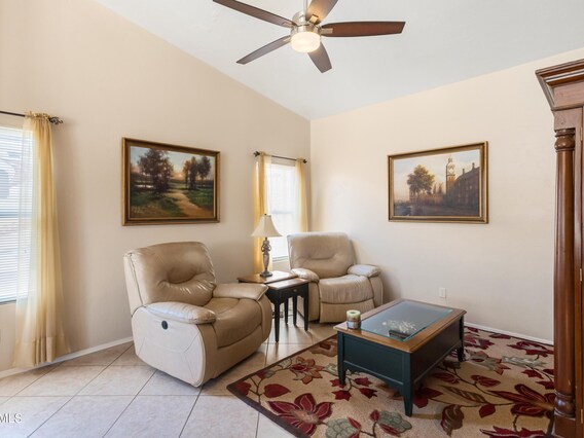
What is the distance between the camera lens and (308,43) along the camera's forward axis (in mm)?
2181

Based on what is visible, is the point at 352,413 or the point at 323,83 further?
the point at 323,83

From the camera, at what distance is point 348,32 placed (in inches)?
90.4

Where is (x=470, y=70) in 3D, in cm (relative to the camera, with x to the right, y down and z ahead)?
(196, -164, 348)

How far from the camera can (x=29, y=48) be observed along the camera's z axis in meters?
2.60

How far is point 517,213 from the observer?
3.37 metres

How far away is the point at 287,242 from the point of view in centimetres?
440

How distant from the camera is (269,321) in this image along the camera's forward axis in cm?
298

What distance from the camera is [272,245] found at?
465 cm

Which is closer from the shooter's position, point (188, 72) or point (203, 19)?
point (203, 19)

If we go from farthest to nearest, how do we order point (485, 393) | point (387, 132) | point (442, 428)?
point (387, 132), point (485, 393), point (442, 428)

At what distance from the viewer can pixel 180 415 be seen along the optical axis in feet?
6.62

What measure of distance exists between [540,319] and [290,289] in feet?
8.47

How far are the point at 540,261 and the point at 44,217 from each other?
4738 millimetres

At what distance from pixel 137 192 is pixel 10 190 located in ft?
3.36

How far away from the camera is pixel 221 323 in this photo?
242 cm

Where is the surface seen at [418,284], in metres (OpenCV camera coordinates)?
(1.64, 0.85, 4.09)

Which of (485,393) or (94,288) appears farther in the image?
(94,288)

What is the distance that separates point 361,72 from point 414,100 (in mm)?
867

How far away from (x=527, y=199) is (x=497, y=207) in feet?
0.90

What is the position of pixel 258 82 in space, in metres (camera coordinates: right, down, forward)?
(-0.46, -1.84, 4.15)

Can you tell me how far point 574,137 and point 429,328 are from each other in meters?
1.54

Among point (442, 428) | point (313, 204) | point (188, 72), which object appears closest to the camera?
point (442, 428)
